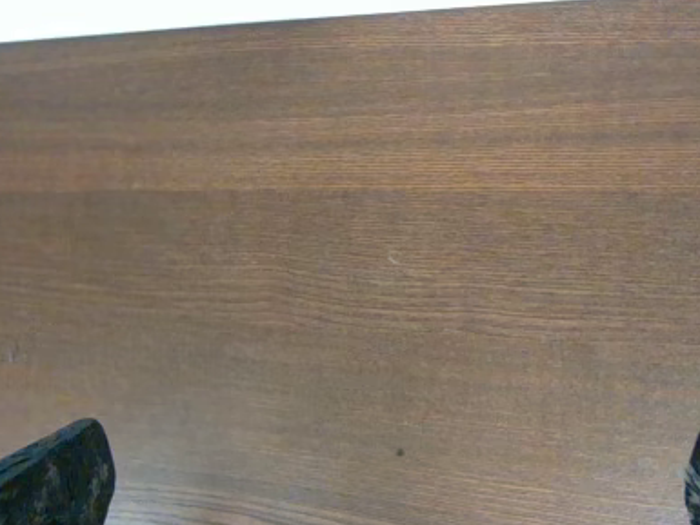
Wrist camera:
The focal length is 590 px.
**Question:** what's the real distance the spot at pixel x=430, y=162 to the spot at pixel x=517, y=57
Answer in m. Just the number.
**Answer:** 0.103

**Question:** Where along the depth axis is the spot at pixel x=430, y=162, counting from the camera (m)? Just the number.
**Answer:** 0.441

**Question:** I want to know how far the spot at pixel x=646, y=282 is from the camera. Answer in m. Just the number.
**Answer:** 0.379

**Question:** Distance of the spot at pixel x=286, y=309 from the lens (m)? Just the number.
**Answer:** 0.460

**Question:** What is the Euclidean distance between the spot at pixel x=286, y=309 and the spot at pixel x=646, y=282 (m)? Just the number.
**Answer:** 0.260

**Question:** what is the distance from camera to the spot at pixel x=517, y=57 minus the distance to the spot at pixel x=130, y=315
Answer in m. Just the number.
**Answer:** -0.073

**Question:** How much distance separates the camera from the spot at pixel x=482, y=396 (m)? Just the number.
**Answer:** 0.403

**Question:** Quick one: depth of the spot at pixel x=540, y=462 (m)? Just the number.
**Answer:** 0.384

